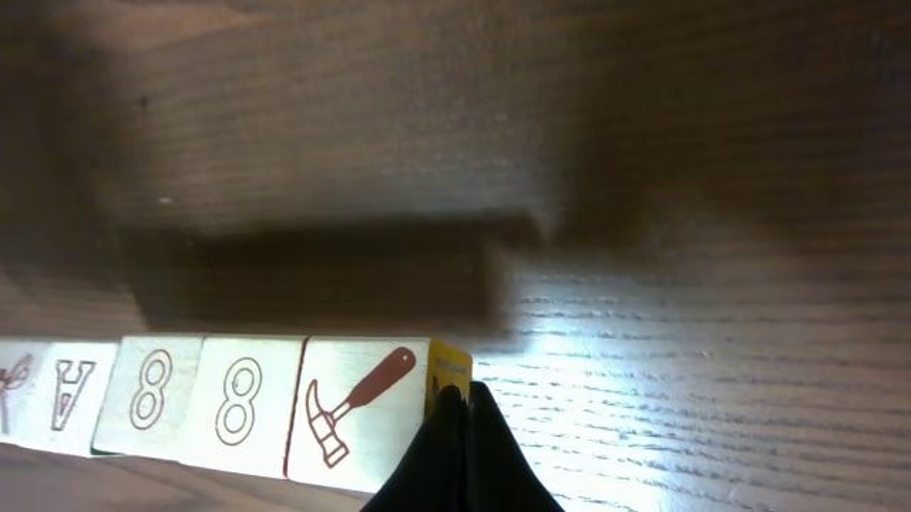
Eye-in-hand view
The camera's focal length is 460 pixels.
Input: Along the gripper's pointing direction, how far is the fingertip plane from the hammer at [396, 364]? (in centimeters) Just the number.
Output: 0.7
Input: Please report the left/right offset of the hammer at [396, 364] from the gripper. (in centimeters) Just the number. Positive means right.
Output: -1.1
